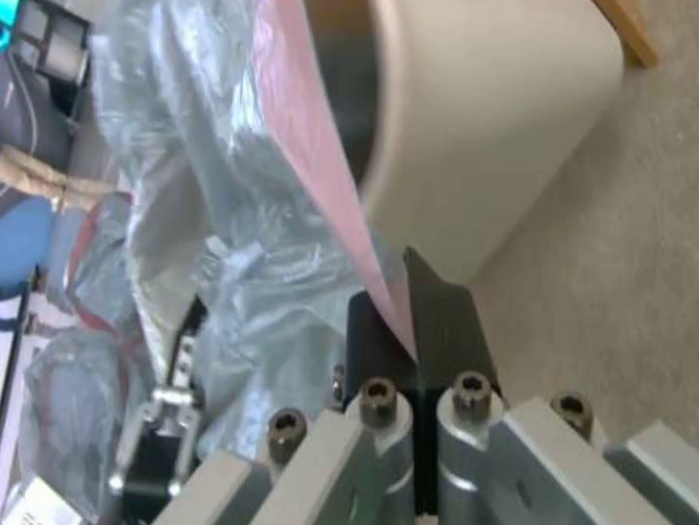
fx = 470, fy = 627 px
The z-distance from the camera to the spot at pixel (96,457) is 90.3 centimetres.
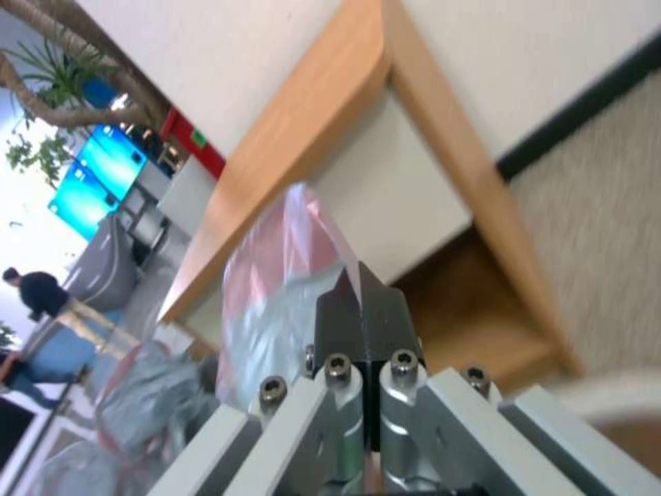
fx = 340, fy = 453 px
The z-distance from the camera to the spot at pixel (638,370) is 42.5 centimetres.
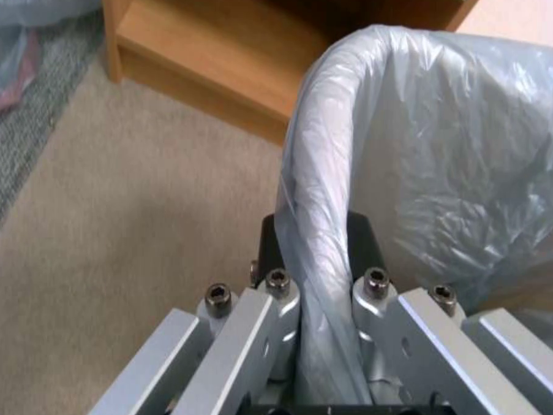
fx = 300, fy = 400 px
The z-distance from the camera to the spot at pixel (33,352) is 28.8 centimetres.
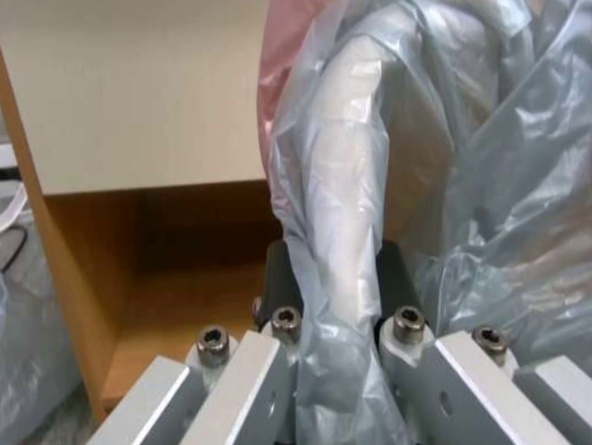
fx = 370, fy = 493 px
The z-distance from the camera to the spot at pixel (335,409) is 8.8 centimetres.
